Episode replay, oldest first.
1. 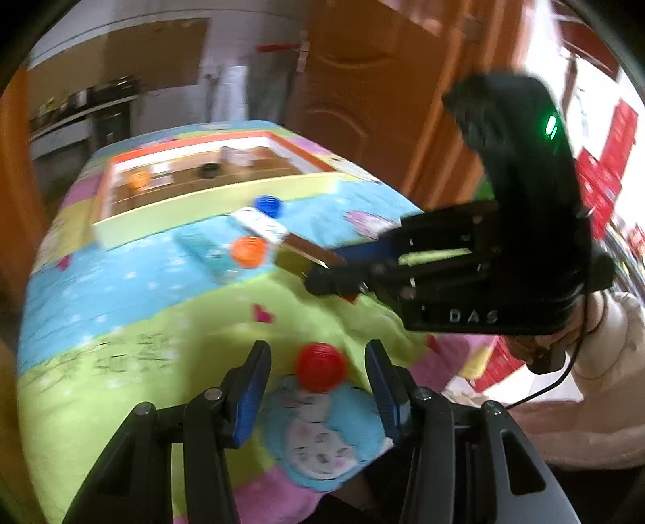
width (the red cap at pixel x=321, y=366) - 3.2 cm
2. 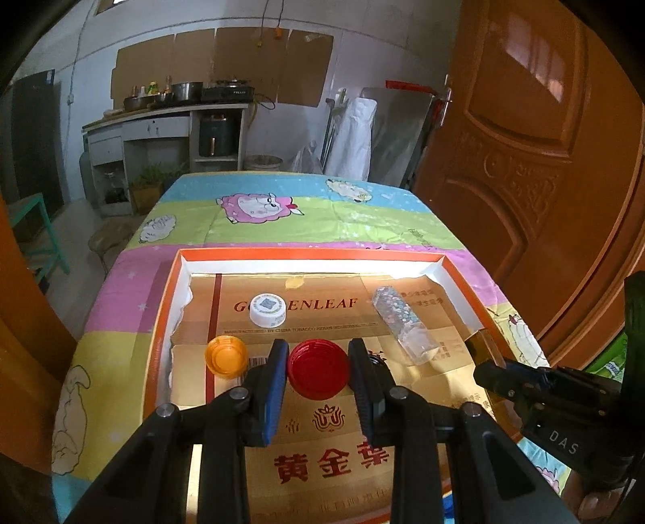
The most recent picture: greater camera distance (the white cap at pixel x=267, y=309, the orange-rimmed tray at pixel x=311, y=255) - the orange-rimmed tray
